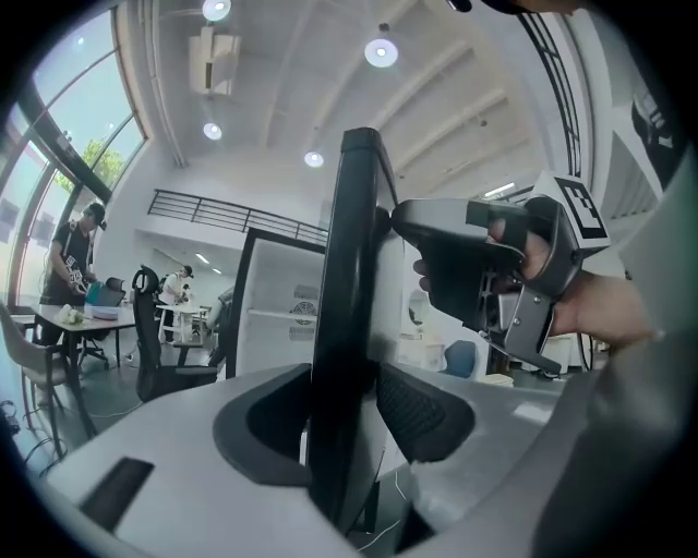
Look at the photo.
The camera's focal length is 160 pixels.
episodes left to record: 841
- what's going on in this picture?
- A wide fisheye view of a bright, high-ceilinged workspace, with gripper jaws around a tall dark panel, a hand holding another gripper device on the right, and people standing near tables in the background.
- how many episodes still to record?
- 841 episodes
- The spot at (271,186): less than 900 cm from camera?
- yep
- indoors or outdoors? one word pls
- Indoors
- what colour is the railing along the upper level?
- The railing is black.
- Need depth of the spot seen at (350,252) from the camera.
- 10.5 cm
